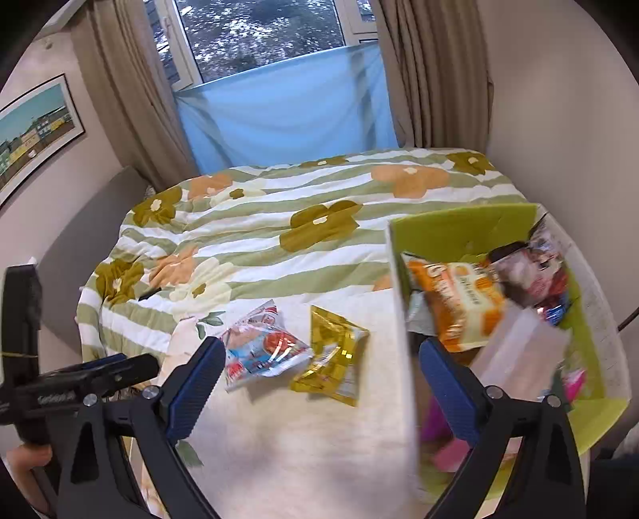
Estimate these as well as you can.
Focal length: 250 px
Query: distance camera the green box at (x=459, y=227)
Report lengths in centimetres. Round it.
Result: 30 centimetres
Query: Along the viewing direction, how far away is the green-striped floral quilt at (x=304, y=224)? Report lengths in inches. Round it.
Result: 33 inches
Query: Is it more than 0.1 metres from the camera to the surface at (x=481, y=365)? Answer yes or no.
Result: Yes
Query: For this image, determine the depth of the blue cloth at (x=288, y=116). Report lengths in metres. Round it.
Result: 1.24 metres
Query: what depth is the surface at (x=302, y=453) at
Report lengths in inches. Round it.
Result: 9 inches
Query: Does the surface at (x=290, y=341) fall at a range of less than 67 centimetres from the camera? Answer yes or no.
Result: Yes
